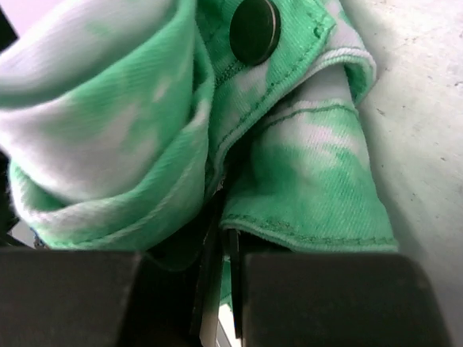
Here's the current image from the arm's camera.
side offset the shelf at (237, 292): No shelf in view.
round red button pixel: Not in the image.
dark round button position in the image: (254, 29)
